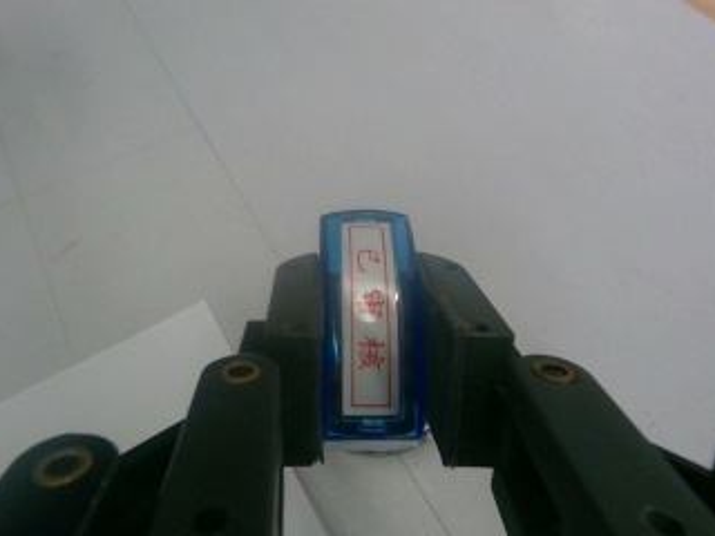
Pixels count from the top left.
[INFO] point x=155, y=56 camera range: 26.8 cm
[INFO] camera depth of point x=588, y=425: 6.1 cm
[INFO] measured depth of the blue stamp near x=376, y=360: 8.1 cm
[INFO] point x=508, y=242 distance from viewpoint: 22.1 cm
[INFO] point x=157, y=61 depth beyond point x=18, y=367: 8.5 cm
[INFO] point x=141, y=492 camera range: 6.0 cm
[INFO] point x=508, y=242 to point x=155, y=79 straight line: 20.5 cm
